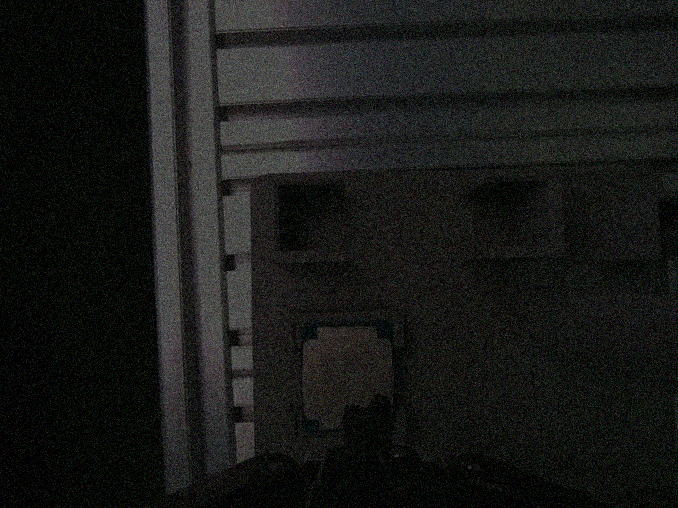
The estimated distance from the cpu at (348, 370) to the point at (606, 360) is 11 centimeters.
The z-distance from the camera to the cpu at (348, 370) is 20 centimeters.
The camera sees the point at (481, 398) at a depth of 22 centimeters.
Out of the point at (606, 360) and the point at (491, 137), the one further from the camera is the point at (491, 137).
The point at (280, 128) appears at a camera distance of 23 centimeters.
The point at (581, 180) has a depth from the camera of 22 centimeters.
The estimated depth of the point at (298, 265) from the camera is 22 centimeters.
